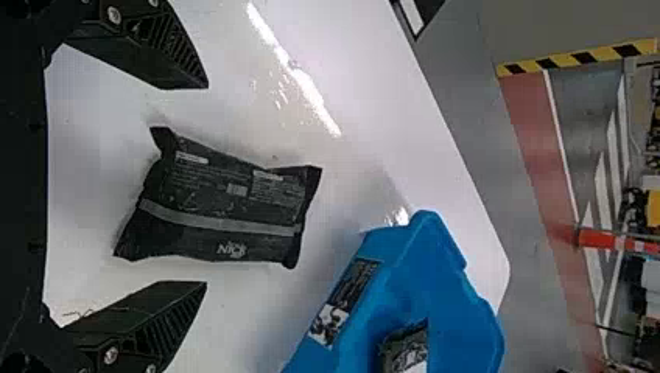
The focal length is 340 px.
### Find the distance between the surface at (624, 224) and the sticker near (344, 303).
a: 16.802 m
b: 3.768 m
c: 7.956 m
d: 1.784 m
c

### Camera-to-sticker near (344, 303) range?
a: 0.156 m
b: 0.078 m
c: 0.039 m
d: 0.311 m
d

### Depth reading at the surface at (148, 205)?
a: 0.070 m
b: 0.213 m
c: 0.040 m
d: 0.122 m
b

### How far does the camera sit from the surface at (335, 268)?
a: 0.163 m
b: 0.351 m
b

